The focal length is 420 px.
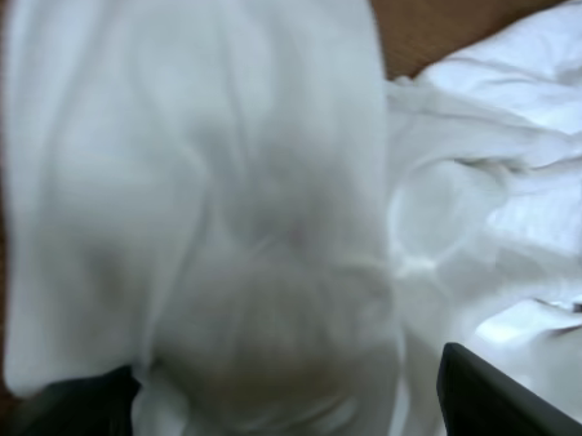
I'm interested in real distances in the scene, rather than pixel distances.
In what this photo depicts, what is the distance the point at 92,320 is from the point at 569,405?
9.40 inches

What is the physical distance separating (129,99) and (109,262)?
0.123ft

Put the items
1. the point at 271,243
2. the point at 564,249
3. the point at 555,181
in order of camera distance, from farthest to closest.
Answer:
the point at 564,249 > the point at 555,181 > the point at 271,243

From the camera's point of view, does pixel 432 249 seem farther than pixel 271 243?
Yes

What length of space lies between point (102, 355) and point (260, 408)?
0.041 metres

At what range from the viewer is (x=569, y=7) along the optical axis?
0.232 meters

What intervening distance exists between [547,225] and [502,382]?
21.2cm

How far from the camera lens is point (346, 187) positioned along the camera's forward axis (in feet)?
0.382

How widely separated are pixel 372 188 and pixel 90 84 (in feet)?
0.247

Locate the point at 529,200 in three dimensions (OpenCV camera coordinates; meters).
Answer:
(0.134, -0.010, 0.234)

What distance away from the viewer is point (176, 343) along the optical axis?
101mm

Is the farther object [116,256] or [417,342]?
[417,342]

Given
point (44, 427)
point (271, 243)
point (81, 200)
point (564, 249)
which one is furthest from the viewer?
point (564, 249)

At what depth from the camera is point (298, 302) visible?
0.114 m

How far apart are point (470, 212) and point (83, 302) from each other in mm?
129

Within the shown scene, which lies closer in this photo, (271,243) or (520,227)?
(271,243)

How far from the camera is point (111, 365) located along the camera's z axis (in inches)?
3.36

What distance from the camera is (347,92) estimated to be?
115 mm

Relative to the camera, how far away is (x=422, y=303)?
165mm

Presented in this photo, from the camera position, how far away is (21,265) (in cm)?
8.5

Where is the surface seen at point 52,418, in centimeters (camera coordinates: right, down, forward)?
(-3.7, 3.1, 6.4)

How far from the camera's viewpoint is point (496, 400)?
2.76 inches

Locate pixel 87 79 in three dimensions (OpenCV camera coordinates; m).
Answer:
(-0.044, -0.030, 0.091)
